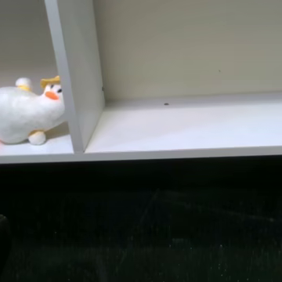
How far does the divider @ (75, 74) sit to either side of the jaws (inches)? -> 2.8 inches left
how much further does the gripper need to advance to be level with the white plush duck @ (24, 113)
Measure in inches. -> about 9.1 inches
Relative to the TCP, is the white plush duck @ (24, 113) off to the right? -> no
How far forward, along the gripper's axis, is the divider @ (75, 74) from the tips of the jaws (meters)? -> about 0.223 meters
